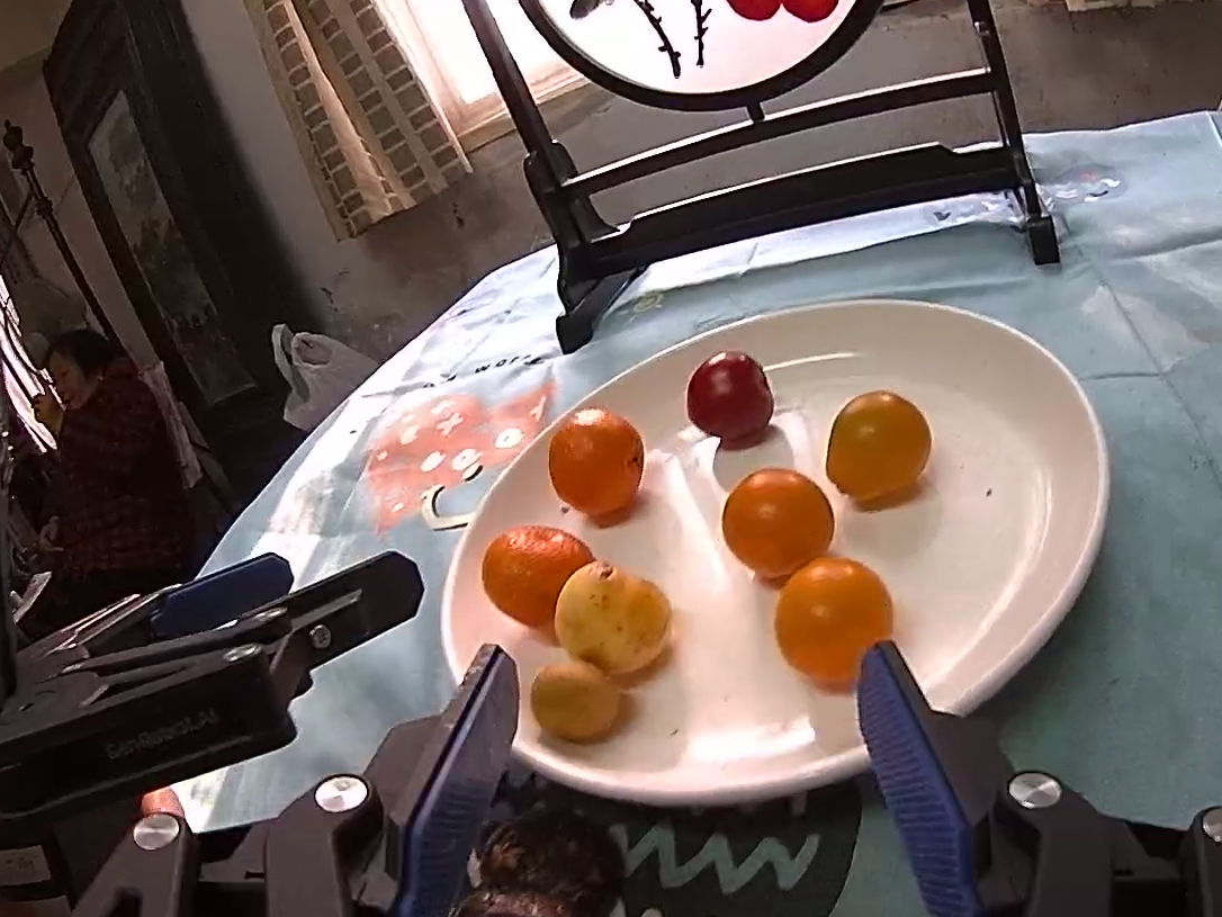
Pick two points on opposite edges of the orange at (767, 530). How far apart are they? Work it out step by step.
Real size ≈ 3.6 cm
Endpoints: (739, 559), (815, 484)
Size in pixels = √((815 - 739)² + (559 - 484)²) = 107 px
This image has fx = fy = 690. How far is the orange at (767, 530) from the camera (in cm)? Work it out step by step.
Distance from the camera = focal length · real size / size in pixels = 690 · 3.6 / 107 = 23.2 cm
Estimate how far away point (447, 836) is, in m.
0.07
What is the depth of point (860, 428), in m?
0.25
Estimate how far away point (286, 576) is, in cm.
23.3
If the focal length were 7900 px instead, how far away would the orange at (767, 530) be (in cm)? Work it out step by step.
Distance from the camera = focal length · real size / size in pixels = 7900 · 3.6 / 107 = 265.8 cm
